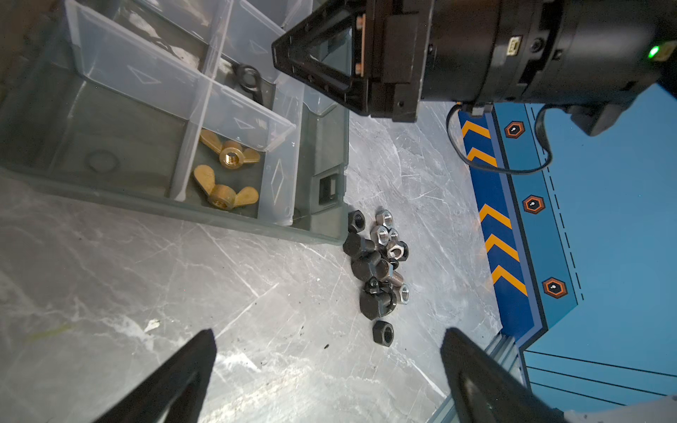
I'm checking: the single black nut at (x=383, y=332) further than 12 cm from the camera? Yes or no?
Yes.
ok so the point at (x=496, y=215) and the point at (x=381, y=400), which one is further away from the camera in this shot
point at (x=496, y=215)
How far off is the point at (x=370, y=146) from whoever took this picture? (in centimeters) No need to be exact. Number only.
35
hey which is further back, the point at (x=570, y=28) or the point at (x=142, y=307)
point at (x=142, y=307)
Would you say the point at (x=501, y=300) or the point at (x=153, y=234) is farther from the camera?
point at (x=501, y=300)
Checking: how far is the single black nut at (x=383, y=332) from the point at (x=370, y=146)? (in centimeters) No need to be exact. Number only.
23
